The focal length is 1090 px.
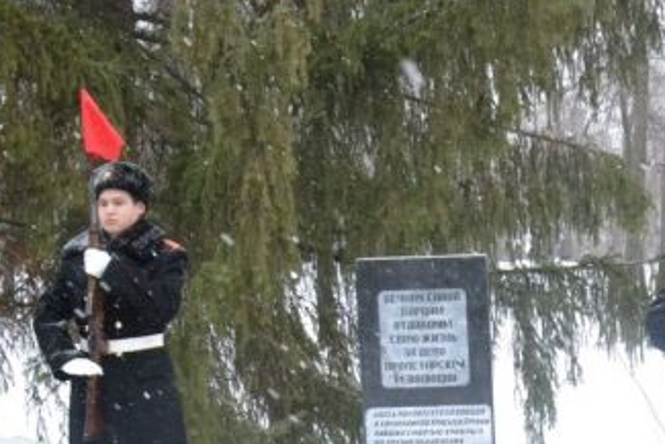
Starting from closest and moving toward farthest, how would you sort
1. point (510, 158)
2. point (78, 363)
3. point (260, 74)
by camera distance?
1. point (78, 363)
2. point (260, 74)
3. point (510, 158)

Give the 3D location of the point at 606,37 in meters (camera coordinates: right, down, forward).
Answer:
(1.73, -1.16, 6.73)

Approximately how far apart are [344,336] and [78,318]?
308 centimetres

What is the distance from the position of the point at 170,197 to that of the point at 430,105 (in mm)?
1637

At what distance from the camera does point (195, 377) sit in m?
6.23

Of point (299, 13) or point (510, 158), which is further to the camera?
point (510, 158)

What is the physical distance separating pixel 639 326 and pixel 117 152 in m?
4.30

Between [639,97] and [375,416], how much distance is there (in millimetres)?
3982

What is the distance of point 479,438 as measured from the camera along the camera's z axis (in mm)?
4469

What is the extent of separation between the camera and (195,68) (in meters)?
6.02

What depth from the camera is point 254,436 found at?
6748 millimetres

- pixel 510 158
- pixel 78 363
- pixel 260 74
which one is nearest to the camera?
pixel 78 363

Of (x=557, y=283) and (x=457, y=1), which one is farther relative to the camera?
(x=557, y=283)

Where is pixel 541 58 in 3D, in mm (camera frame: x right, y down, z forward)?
(1179, -926, 6070)

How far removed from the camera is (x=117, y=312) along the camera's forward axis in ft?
14.9

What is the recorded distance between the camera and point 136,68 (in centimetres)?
669

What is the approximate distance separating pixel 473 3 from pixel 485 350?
2.40m

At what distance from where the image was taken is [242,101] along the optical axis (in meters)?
5.87

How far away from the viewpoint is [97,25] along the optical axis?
6.79 meters

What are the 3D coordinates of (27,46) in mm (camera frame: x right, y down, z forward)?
(-1630, -952, 6053)

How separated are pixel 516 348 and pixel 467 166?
1.56 m

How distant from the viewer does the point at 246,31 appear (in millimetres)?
5839

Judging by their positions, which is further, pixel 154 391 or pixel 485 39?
pixel 485 39
